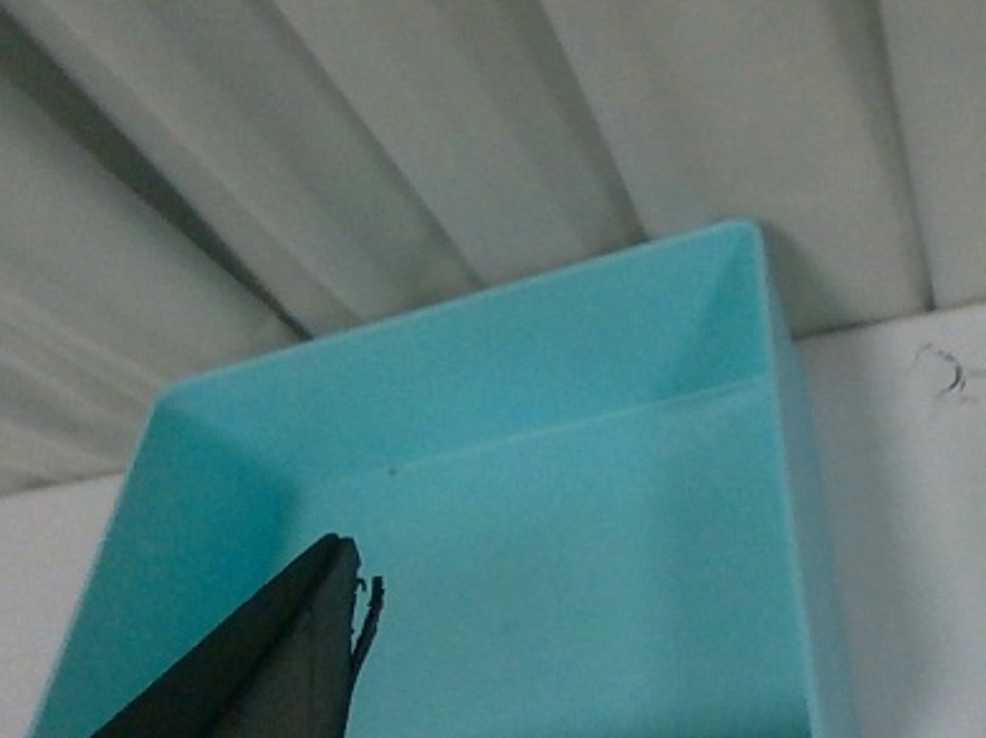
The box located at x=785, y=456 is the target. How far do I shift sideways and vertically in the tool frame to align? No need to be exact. right: 2 in; down: 6 in
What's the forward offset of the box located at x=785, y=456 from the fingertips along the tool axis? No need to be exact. approx. 8 in
